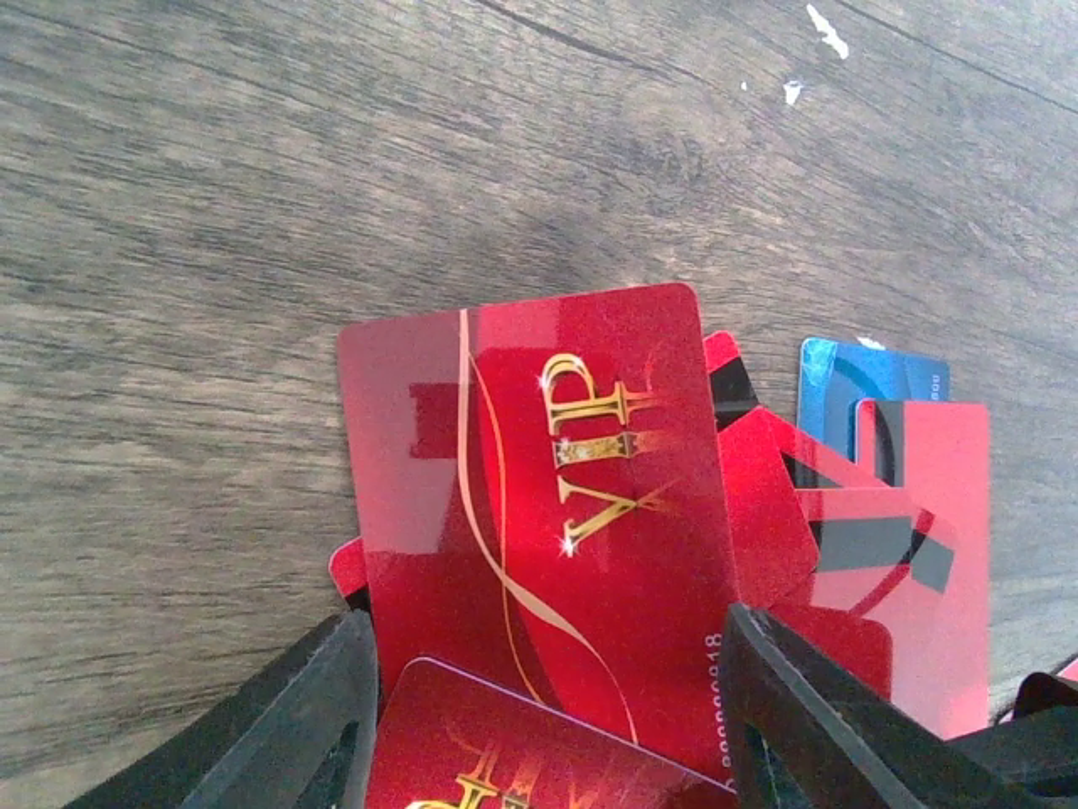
Query: If this picture were rotated 180 degrees, would the blue card @ <844, 375> end up to the left or right of the red credit card @ <548, 555>?
Result: Left
Query: Ranked by vertical place in the image, with rank 1 nearest the top edge, which of the red credit card @ <548, 555> or the blue card @ <844, 375> has the lower-numbered rank?
Result: The blue card
Query: A hand reaching in from which edge of the photo is less likely to knock the blue card @ <844, 375>, right or left?
Result: Left
Query: If the blue card @ <844, 375> and the red credit card @ <548, 555> swapped places, would the blue card @ <844, 375> look smaller to the camera afterward?
Result: No
